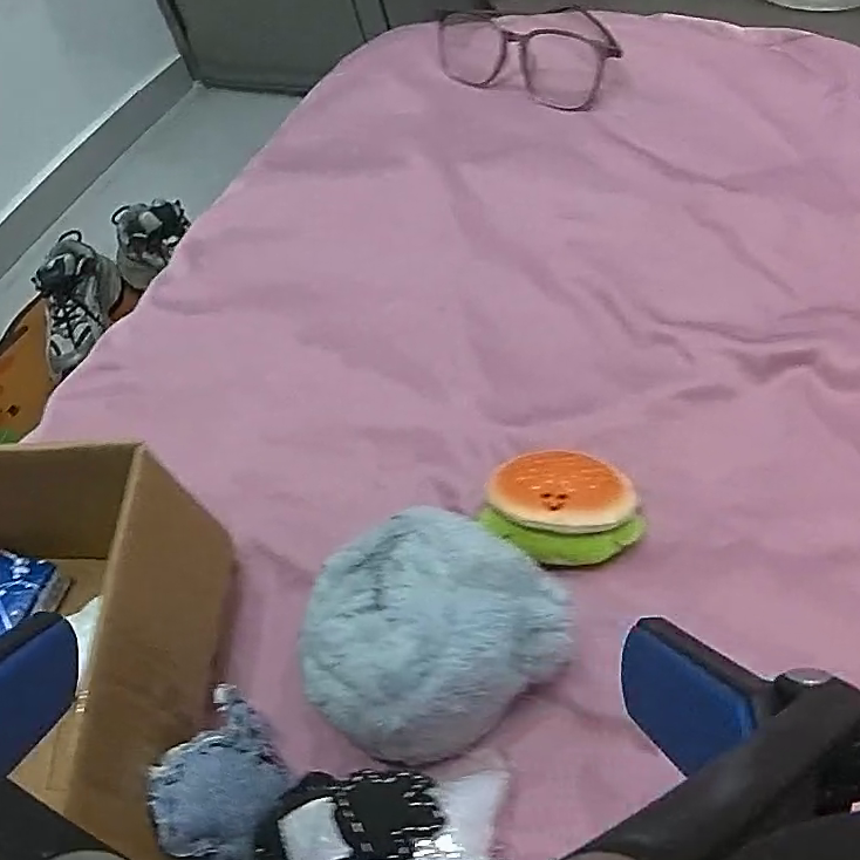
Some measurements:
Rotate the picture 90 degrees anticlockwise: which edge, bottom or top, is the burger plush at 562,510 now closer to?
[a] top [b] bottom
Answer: [a]
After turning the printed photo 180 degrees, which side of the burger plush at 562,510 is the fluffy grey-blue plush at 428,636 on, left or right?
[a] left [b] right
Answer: [b]
